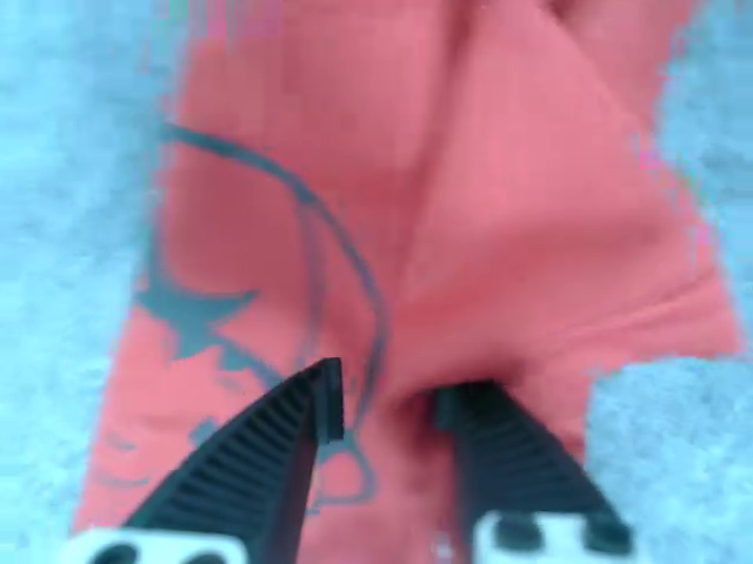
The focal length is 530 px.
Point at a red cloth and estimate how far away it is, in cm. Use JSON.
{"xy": [530, 235], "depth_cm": 12.1}
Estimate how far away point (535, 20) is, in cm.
11.8
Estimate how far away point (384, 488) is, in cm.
14.9
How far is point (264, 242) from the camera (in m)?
0.142
